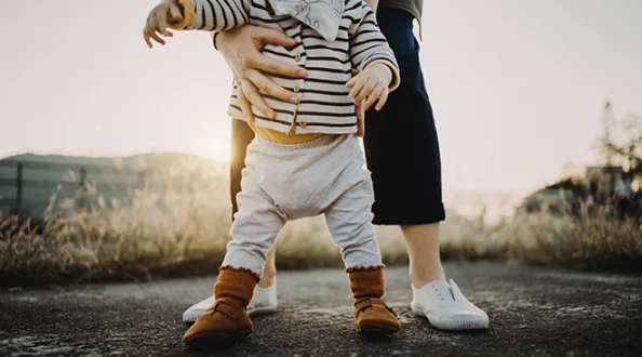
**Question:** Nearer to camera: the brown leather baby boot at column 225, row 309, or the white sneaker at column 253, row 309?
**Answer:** The brown leather baby boot sits closer.

